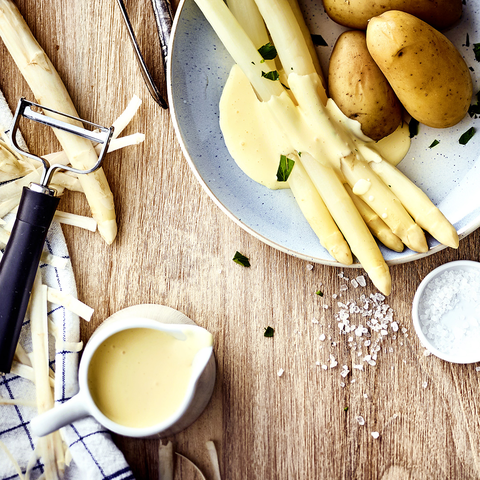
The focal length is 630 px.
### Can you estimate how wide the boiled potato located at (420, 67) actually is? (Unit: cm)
Roughly 5.1cm.

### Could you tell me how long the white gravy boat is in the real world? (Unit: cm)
Around 13.9cm long.

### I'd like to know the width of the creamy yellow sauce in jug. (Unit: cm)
Somewhere near 6.9cm.

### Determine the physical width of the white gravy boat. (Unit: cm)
Just about 9.1cm.

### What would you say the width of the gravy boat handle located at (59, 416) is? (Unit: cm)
1.5cm, roughly.

